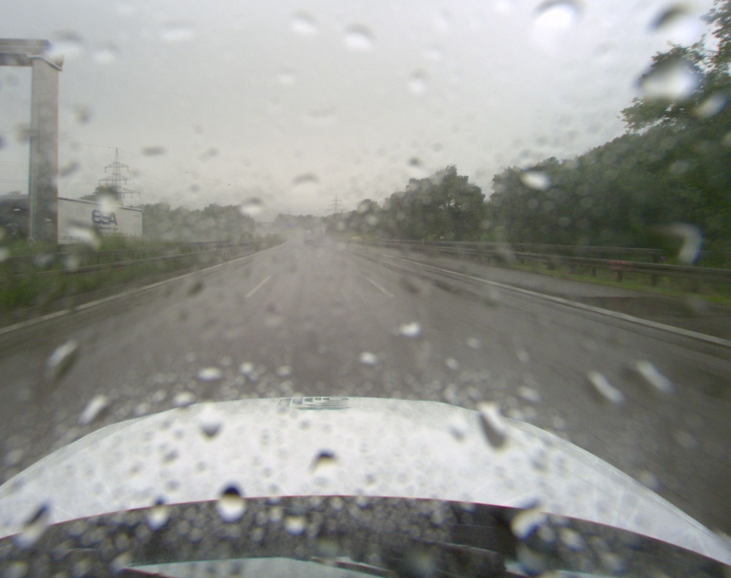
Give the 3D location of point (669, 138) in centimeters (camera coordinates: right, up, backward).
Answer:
(1769, 897, -2722)

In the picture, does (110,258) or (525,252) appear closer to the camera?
(110,258)

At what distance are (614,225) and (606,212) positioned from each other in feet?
21.9

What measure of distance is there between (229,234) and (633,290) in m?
39.6

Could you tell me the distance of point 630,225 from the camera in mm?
75544

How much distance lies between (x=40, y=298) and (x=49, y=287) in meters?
0.41

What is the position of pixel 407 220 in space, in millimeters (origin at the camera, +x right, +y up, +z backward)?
(5653, 10234, -63607)

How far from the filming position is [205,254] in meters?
24.5

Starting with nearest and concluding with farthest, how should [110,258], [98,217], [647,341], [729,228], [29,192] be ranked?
[647,341] → [29,192] → [110,258] → [729,228] → [98,217]

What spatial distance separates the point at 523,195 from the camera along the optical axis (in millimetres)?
60536

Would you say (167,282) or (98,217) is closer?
(167,282)

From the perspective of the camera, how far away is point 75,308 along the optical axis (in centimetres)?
1055

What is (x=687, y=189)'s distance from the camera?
2539 cm

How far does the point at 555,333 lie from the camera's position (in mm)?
7475

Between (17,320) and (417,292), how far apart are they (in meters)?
9.58

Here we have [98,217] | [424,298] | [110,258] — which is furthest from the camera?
[98,217]

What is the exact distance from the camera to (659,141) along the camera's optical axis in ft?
90.3

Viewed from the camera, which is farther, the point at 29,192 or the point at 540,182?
the point at 540,182

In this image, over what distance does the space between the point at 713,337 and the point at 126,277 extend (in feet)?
49.0

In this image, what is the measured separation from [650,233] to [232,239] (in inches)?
2711

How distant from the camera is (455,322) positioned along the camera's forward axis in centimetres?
805

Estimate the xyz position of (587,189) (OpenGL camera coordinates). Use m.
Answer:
(29.62, 13.92, -62.02)

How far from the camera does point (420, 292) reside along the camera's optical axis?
478 inches
